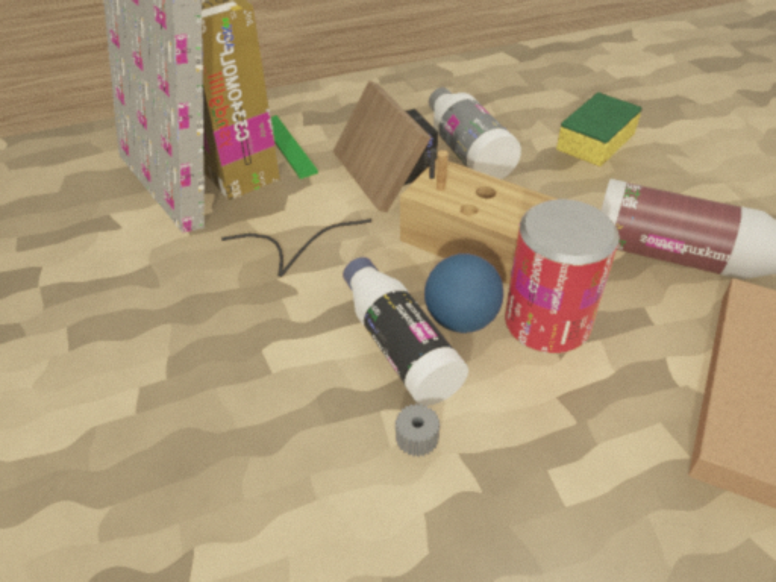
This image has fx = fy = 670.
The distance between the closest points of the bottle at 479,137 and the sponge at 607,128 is 6.6 cm.
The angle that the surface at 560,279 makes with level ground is 90 deg.
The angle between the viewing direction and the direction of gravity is 44 deg.
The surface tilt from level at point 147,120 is 78 deg.
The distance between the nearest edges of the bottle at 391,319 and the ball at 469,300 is 0.5 cm.
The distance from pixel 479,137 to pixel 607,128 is 15.1 cm.
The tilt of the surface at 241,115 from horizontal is 90 deg.
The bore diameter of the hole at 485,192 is 2.0 cm.
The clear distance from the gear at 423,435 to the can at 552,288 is 10.9 cm.
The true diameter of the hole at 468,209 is 1.7 cm.
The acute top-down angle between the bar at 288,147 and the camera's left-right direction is 63 deg.
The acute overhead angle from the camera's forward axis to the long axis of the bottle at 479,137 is 22 deg.
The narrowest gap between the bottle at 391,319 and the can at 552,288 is 6.3 cm.
